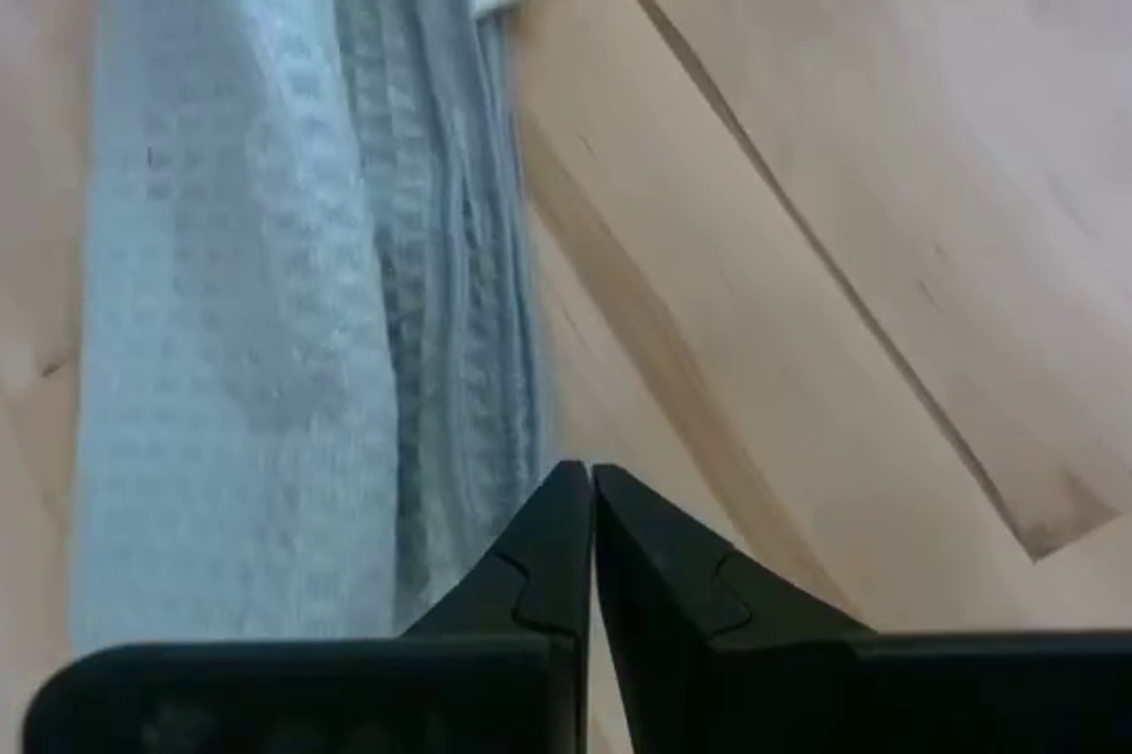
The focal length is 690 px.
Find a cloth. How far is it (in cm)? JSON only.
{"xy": [313, 442], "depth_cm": 13.1}
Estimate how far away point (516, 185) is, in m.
0.14
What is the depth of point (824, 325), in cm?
13.7
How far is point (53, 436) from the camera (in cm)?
16.0
